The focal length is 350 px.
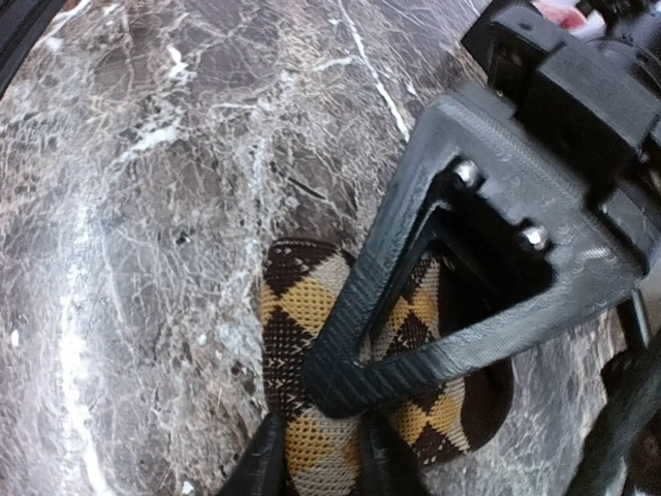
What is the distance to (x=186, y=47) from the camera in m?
0.150

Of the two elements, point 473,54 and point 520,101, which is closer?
point 520,101

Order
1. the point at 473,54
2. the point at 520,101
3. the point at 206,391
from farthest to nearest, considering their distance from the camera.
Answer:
the point at 473,54 → the point at 206,391 → the point at 520,101

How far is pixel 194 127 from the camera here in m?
0.133

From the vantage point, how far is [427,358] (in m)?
0.079

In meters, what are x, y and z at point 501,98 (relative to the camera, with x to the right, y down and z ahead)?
(0.046, -0.038, 0.076)

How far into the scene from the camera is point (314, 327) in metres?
0.097

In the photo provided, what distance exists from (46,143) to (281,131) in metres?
0.100

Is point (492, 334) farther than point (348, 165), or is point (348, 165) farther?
point (348, 165)

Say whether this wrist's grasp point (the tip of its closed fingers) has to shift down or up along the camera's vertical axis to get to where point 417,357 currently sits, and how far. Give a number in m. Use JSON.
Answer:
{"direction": "up", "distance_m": 0.026}

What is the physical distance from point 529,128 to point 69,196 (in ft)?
0.468

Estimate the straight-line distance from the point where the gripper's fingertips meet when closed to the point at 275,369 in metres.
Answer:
0.022

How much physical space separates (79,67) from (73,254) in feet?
0.314

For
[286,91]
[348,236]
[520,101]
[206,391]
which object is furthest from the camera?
[286,91]

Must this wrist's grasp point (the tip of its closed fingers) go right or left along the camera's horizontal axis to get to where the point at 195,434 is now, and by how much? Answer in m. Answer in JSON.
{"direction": "left", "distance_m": 0.038}

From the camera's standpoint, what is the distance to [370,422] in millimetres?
81

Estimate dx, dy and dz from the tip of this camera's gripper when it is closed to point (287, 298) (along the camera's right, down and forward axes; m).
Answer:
(-0.010, -0.037, 0.009)

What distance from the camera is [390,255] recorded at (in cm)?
8.5

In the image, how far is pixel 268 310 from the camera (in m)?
0.105

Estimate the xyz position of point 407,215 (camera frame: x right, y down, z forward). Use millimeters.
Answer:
(21, -8, 84)

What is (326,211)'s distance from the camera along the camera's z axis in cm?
14.0

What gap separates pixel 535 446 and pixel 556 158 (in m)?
0.142

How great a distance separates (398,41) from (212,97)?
0.506ft

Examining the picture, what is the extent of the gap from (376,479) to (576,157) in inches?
3.18

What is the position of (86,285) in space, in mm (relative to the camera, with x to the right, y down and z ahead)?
(-75, 12, 96)

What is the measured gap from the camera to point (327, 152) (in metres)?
0.153

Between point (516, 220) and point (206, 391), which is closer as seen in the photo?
point (516, 220)
